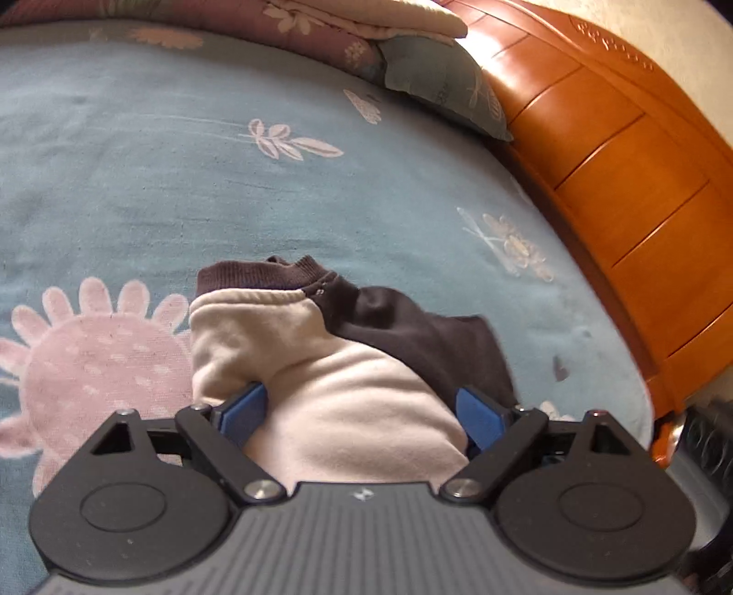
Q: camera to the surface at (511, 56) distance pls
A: 83.0 cm
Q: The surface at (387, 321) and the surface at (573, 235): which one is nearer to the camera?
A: The surface at (387, 321)
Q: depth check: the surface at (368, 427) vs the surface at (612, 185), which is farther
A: The surface at (612, 185)
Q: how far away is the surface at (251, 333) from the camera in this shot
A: 15.3 cm
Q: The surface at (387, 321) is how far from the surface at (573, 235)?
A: 74.8 cm
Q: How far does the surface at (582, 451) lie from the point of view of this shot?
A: 6.9 cm
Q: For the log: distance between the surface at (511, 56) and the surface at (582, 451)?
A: 125.1 cm
